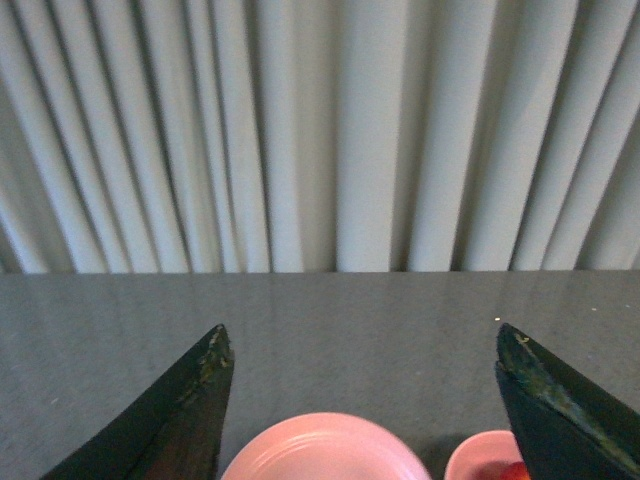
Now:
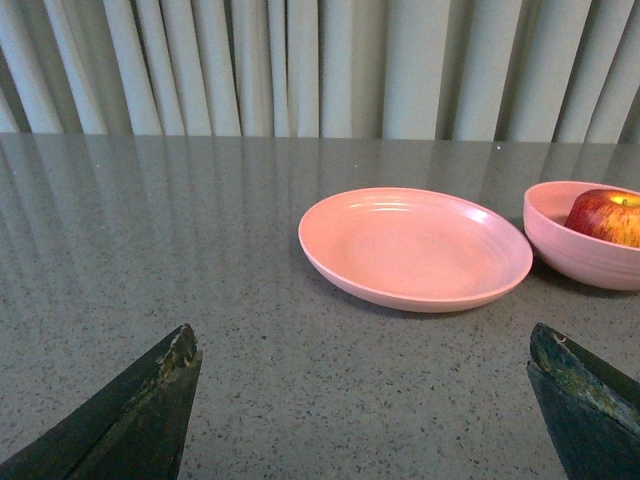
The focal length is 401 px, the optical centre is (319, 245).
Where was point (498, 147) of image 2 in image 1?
[453, 279]
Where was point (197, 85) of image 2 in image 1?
[138, 223]
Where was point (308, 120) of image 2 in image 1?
[257, 250]
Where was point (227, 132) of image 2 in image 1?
[174, 265]
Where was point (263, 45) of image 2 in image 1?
[206, 186]
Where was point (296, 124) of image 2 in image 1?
[245, 254]
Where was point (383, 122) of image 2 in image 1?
[337, 248]
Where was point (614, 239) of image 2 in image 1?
out of view
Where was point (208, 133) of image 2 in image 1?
[153, 268]
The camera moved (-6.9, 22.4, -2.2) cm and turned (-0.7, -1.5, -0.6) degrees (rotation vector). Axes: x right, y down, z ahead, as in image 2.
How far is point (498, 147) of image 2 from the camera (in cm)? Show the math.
In image 1: (453, 279)
Lens distortion: small
With the camera's turn undone = (453, 279) rotated by (0.7, 1.5, 0.6) degrees = (464, 276)
Disparity in y = 276 - 147 = 129 px
Pixels from centre = 276 - 245 = 31 px
Depth = (focal length * move down - pixels from centre * move ahead) / disparity = (401 * 22.4 - 31 * (-2.2)) / 129 = (8982.4 - (-68.2)) / 129 = 9050.6 / 129 = 70.2 cm
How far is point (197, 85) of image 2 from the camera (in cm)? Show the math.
In image 1: (138, 223)
Lens distortion: small
With the camera's turn undone = (138, 223) rotated by (0.7, 1.5, 0.6) degrees = (151, 217)
Disparity in y = 217 - 85 = 132 px
Pixels from centre = 217 - 245 = -28 px
Depth = (focal length * move down - pixels from centre * move ahead) / disparity = (401 * 22.4 - (-28) * (-2.2)) / 132 = (8982.4 - 61.6) / 132 = 8920.8 / 132 = 67.6 cm
